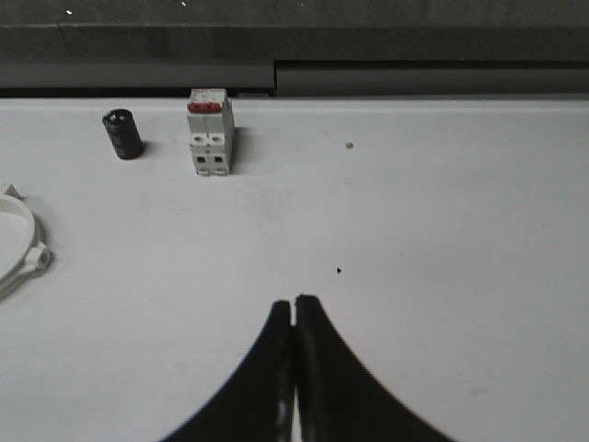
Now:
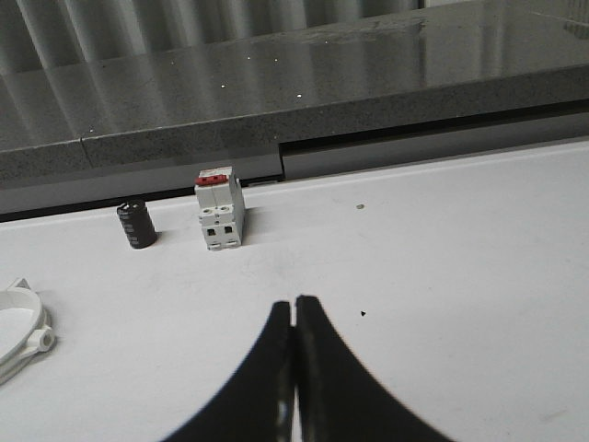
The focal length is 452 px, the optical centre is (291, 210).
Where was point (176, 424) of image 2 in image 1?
[170, 357]
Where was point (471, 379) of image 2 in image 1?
[420, 347]
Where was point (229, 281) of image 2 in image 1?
[217, 215]
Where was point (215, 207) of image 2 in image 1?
[207, 135]
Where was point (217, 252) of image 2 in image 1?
[206, 179]
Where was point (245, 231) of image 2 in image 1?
[233, 157]
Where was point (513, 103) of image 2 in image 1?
[521, 55]
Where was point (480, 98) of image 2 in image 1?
[491, 46]
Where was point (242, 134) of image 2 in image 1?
[238, 46]
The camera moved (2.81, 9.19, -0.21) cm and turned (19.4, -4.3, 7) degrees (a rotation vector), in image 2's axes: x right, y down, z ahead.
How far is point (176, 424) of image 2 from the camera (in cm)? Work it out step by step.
Same point in image 1: (170, 357)
Lens distortion: small
With the camera's turn undone = (170, 357) rotated by (-19.4, 4.3, -7) degrees = (218, 566)
Disparity in y = 566 - 424 = 142 px
Pixels from centre = 566 - 210 = 356 px
Depth = (focal length * move down - pixels from centre * move ahead) / disparity = (452 * 9.19 - 356 * (-0.21)) / 142 = (4153.88 - (-74.76)) / 142 = 4228.64 / 142 = 29.8 cm
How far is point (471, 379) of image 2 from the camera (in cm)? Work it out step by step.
Same point in image 1: (420, 347)
Lens distortion: small
With the camera's turn undone = (420, 347) rotated by (-19.4, 4.3, -7) degrees = (515, 524)
Disparity in y = 524 - 379 = 145 px
Pixels from centre = 524 - 210 = 314 px
Depth = (focal length * move down - pixels from centre * move ahead) / disparity = (452 * 9.19 - 314 * (-0.21)) / 145 = (4153.88 - (-65.94)) / 145 = 4219.82 / 145 = 29.1 cm
